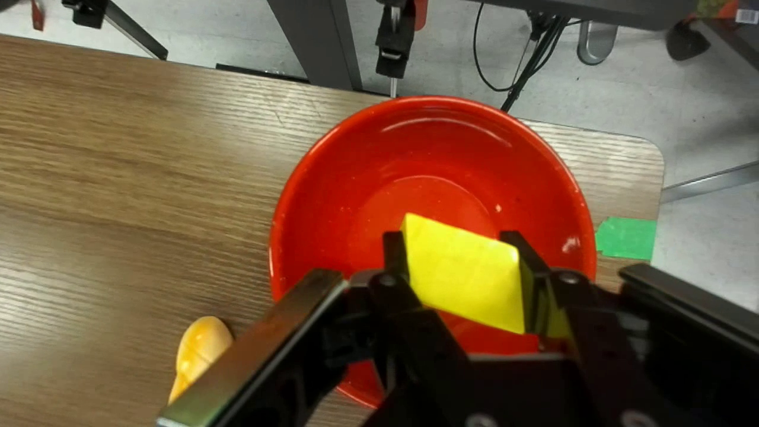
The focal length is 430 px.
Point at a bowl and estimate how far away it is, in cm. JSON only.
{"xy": [430, 156], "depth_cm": 26.5}
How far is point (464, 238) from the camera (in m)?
0.149
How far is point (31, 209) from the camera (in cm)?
28.7
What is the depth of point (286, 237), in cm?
22.3
